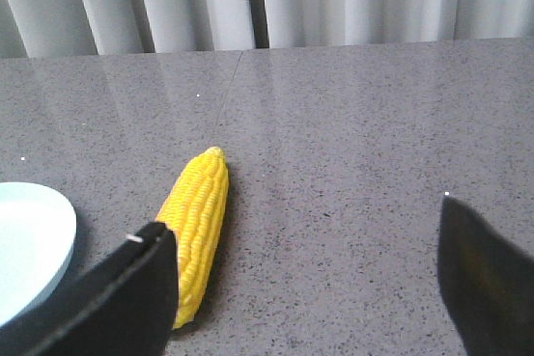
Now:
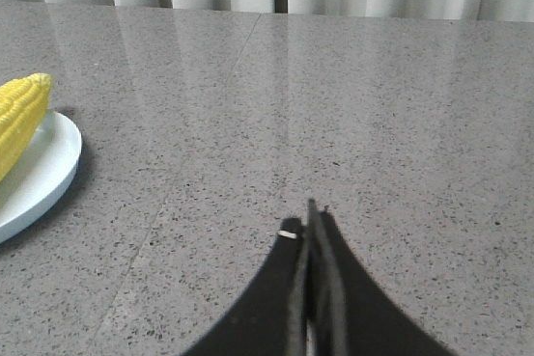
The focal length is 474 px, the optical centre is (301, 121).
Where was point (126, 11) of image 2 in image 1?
[109, 60]
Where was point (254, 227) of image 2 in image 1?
[251, 294]
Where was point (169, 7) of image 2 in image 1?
[151, 52]
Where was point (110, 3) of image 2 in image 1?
[93, 53]
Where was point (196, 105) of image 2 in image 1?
[186, 162]
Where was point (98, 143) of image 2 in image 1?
[92, 214]
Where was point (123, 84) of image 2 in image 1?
[112, 144]
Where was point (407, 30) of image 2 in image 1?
[387, 57]
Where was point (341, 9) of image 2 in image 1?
[321, 39]
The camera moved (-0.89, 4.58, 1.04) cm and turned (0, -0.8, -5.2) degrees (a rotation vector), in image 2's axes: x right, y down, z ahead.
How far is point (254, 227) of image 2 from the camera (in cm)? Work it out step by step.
Match in image 1: (251, 294)
Lens distortion: small
Without the rotation = (251, 294) rotated by (0, 0.8, 5.2) degrees = (242, 289)
Parallax in y = 289 - 227 = 62 px
Pixels from centre = 289 - 121 = 168 px
Depth = (focal length × move down - pixels from centre × move ahead) / parallax = (474 × 4.58 - 168 × 1.04) / 62 = (2170.92 - 174.72) / 62 = 1996.2 / 62 = 32.2 cm
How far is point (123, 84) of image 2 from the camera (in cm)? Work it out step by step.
Match in image 1: (112, 144)
Lens distortion: small
Without the rotation = (112, 144) rotated by (0, 0.8, 5.2) degrees = (118, 127)
Parallax in y = 127 - 84 = 43 px
Pixels from centre = 127 - 121 = 6 px
Depth = (focal length × move down - pixels from centre × move ahead) / parallax = (474 × 4.58 - 6 × 1.04) / 43 = (2170.92 - 6.24) / 43 = 2164.68 / 43 = 50.3 cm
